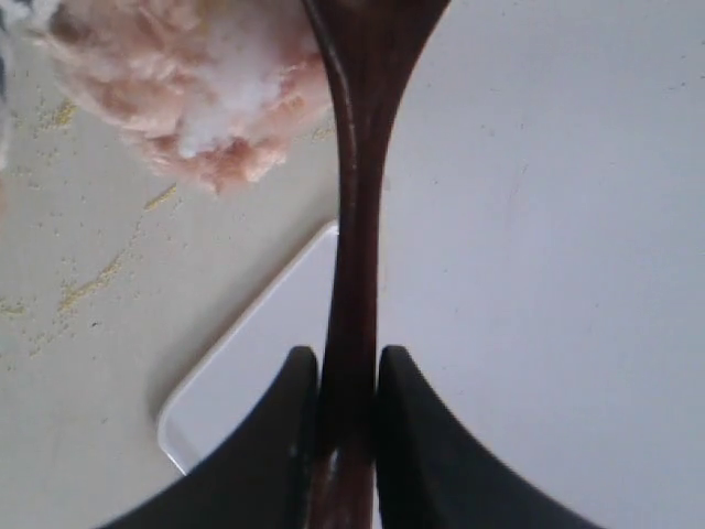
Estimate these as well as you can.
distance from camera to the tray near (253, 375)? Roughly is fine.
50 centimetres
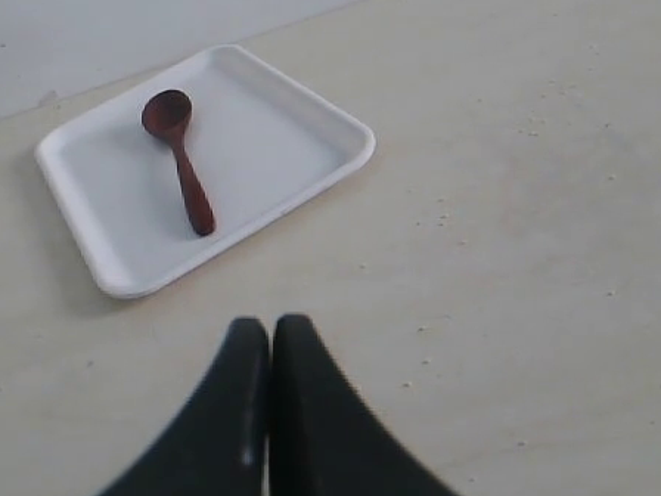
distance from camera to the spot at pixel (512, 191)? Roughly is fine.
41 centimetres
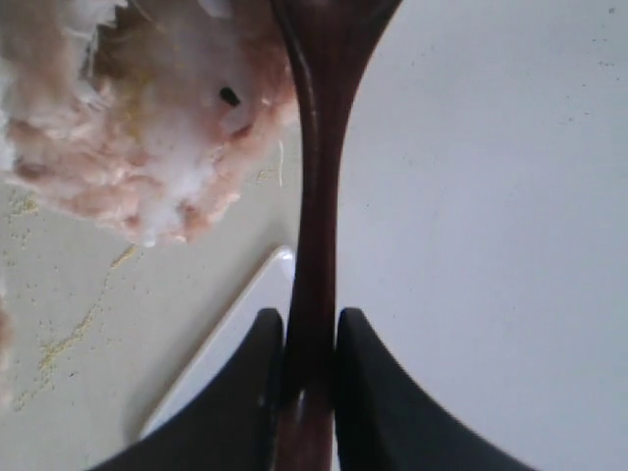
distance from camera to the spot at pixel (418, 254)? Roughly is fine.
57 centimetres
